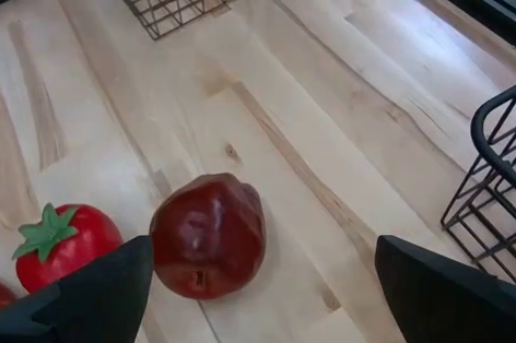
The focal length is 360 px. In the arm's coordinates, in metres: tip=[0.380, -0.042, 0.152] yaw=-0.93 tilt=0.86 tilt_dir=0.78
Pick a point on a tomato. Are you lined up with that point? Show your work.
Tomato: at (74, 235)
Going straight down, the gripper lands at: (292, 327)
Error right in the picture: about -0.133 m
Error up in the picture: about 0.048 m
Picture right, in the arm's axes = (cos(yaw), sin(yaw)) = (cos(-0.93), sin(-0.93)) = (0.598, -0.802)
Picture up, in the arm's axes = (-sin(yaw), cos(yaw)) = (0.802, 0.598)
Move = error right * picture right + error up * picture up = -0.133 * (0.598, -0.802) + 0.048 * (0.802, 0.598) = (-0.041, 0.135) m
Target = tip + move = (0.380, -0.042) + (-0.041, 0.135) = (0.339, 0.093) m
Length of the move = sqrt((-0.041)^2 + 0.135^2) = 0.141 m
Lined up (within 0.02 m)? 0.141 >= 0.02, so no
